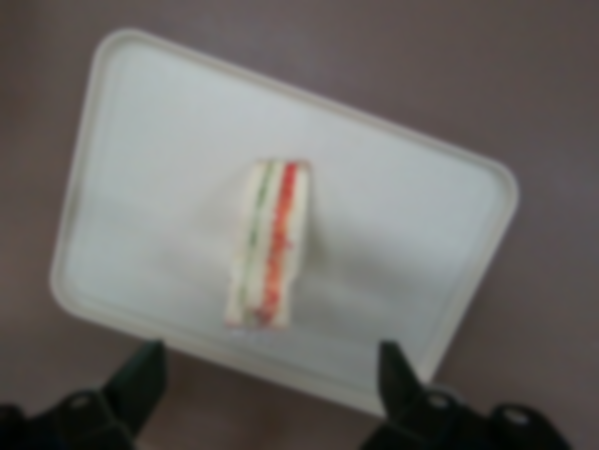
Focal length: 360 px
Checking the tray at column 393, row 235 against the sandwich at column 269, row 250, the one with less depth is the sandwich.
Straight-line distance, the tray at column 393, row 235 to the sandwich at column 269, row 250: 120 millimeters.
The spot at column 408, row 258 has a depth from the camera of 331 millimeters.
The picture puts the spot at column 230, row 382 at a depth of 370 millimeters.
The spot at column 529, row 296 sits 335 millimeters from the camera.
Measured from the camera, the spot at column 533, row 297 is 334 millimeters away.
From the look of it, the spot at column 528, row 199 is 316 millimeters from the camera.
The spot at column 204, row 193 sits 327 millimeters from the camera.
